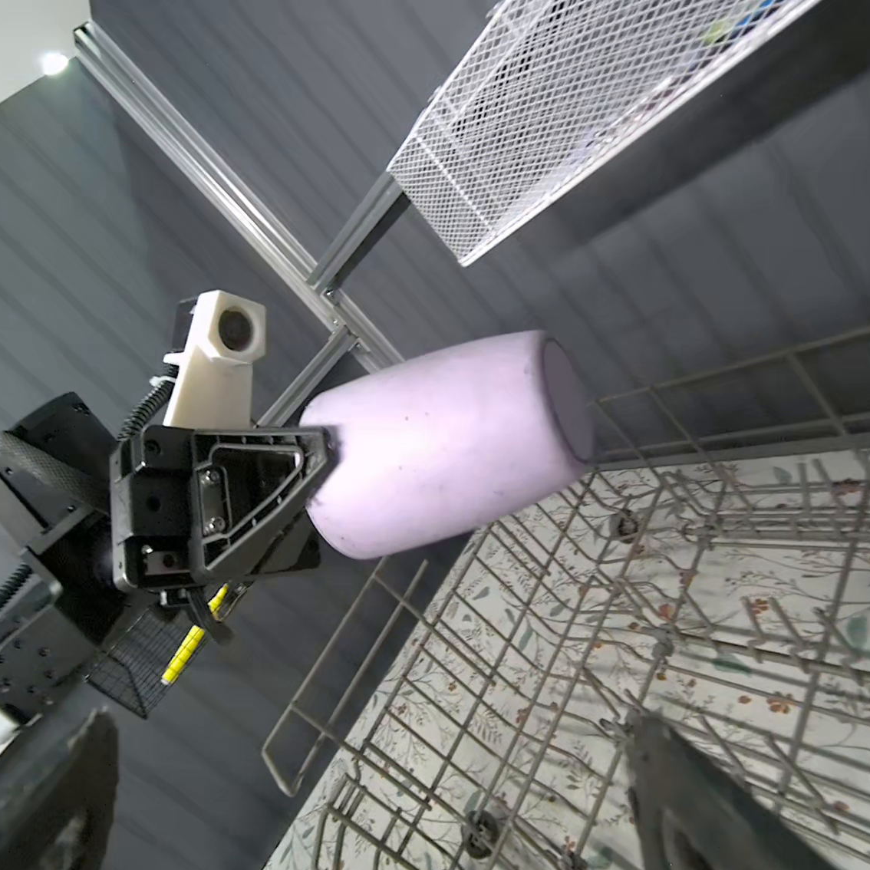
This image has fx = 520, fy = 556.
lateral gap from the fingertips to the lavender tumbler (centimetres; positive means right) = +2.9
Cam view up-or-down from the gripper axis for the lavender tumbler = up
the lavender tumbler approach depth from the gripper tips (centimetres) = 10.3
